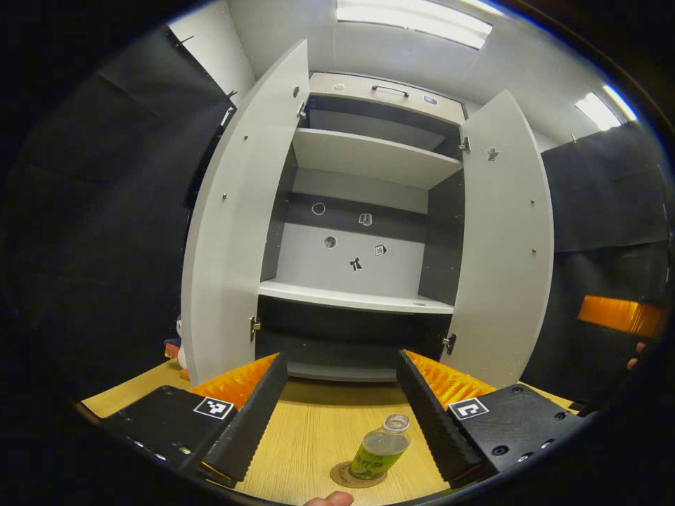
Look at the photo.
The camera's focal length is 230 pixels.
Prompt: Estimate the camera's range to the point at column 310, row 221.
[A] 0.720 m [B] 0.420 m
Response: A

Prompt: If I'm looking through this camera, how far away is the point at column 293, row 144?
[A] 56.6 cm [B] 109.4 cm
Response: A

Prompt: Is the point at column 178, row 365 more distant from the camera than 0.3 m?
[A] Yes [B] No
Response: A

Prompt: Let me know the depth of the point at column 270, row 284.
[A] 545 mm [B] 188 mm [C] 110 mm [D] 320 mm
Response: A

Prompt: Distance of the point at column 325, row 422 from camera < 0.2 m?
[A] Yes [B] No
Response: B

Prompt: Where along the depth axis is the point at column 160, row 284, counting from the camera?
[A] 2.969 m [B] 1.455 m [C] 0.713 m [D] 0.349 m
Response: C

